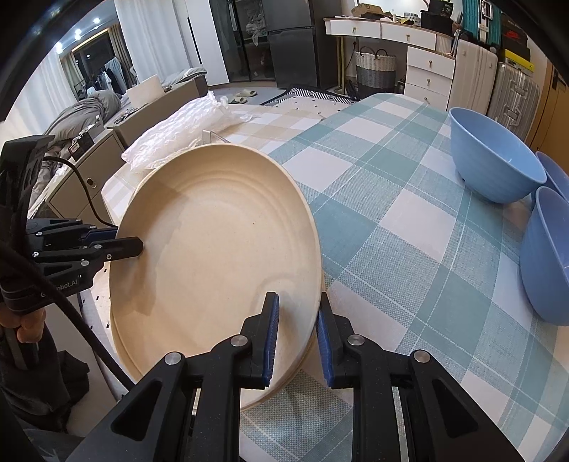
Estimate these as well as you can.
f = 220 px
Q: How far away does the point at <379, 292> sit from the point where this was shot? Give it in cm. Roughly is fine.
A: 18cm
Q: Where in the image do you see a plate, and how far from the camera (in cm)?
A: <213, 249>, 17cm
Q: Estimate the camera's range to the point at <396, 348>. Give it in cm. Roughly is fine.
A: 15cm
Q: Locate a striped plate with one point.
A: Striped plate not visible
